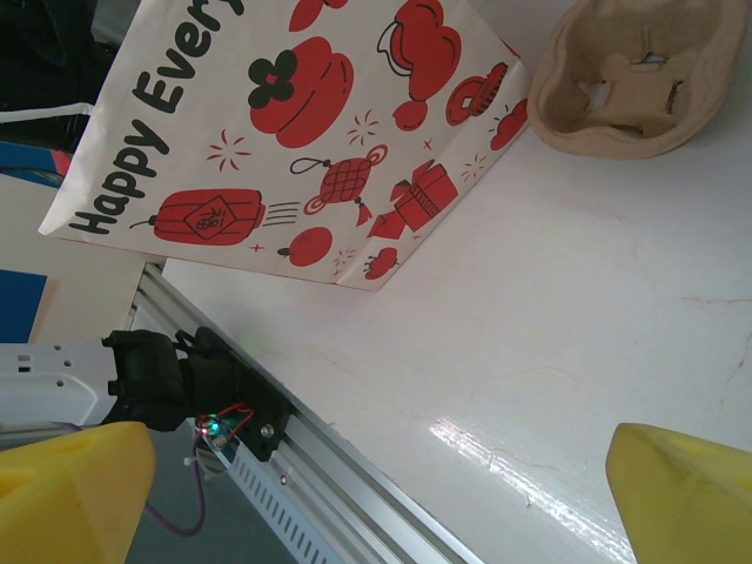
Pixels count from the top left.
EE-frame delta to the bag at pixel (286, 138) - 2 in to the left, 1 in up, 7 in forward
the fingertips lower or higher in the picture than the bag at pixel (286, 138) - lower
